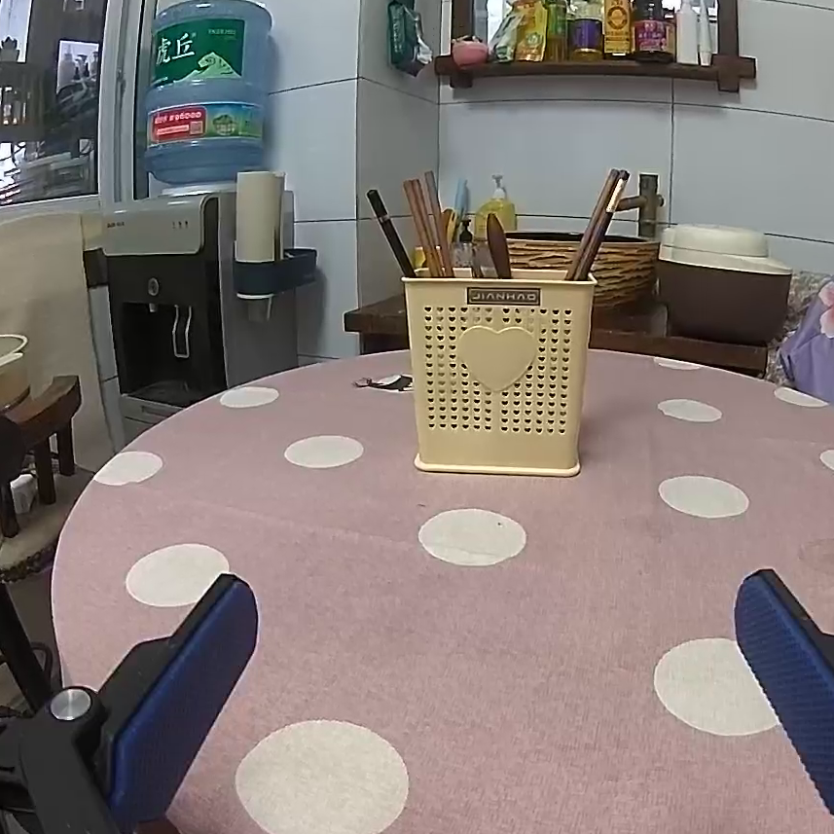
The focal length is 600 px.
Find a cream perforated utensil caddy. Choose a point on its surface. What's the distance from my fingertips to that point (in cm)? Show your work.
Where the fingertips would meet: pixel (500, 571), depth ≈ 12.9 cm
Cream perforated utensil caddy: pixel (497, 351), depth ≈ 44.4 cm
Ahead = object depth - fingertip depth = 44.4 - 12.9 = 31.5 cm
Right of the fingertips ≈ 0.0 cm
Down from the fingertips ≈ -7.7 cm
Distance = √(ahead² + right² + down²) = √(31.5² + 0.0² + (-7.7)²) = 32.4 cm
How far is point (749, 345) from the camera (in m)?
0.934
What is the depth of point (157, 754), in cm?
6.6
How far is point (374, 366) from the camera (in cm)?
78.2
